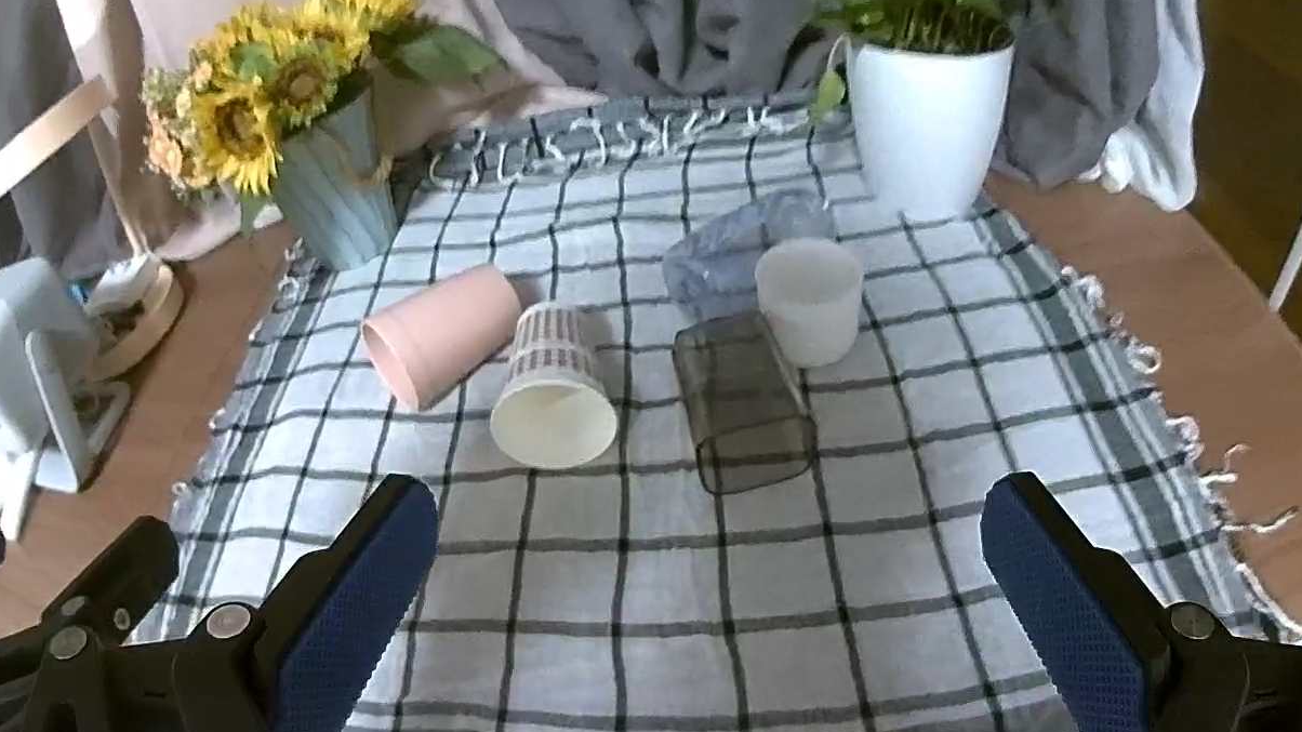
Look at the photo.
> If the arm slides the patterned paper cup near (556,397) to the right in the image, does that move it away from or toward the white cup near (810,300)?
toward
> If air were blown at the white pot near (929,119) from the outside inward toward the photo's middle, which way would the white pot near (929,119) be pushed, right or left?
left
